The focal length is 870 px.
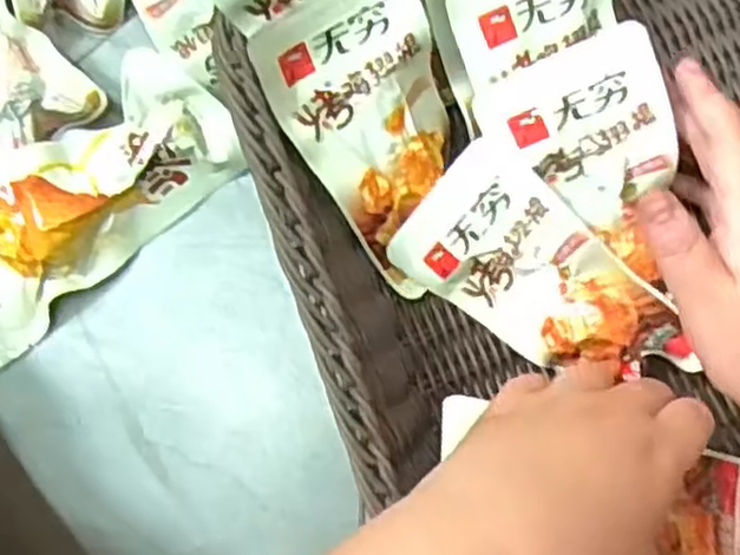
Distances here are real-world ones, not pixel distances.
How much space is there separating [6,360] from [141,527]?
0.351ft

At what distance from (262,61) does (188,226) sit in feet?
0.36

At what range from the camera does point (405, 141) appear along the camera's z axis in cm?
39.2

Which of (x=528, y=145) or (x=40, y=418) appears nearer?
(x=528, y=145)

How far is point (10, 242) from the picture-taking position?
16.57 inches

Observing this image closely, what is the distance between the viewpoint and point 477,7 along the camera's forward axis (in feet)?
1.19

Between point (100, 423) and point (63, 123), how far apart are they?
0.15 meters

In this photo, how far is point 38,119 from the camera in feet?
1.42

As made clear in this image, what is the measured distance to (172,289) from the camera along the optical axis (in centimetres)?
43.8

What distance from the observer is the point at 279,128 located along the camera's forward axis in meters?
0.38

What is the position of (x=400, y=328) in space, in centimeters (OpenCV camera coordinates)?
(1.5, 2.5, 41.6)

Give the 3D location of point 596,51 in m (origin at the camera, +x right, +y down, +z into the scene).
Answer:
(0.095, -0.095, 0.369)

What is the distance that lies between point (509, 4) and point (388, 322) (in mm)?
151

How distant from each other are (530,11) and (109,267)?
0.771 feet

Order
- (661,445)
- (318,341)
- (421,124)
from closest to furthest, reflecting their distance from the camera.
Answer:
(661,445)
(318,341)
(421,124)

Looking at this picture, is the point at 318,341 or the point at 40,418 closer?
the point at 318,341

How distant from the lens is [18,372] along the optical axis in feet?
1.41

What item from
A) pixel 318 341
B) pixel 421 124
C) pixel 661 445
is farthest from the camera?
pixel 421 124

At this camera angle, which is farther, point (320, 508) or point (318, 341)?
point (320, 508)

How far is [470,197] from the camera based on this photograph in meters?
0.39

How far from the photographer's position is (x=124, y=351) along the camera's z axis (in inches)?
17.15

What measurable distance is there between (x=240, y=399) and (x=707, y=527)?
0.22 m

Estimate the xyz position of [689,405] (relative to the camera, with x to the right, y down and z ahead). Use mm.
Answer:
(125, 50, 345)
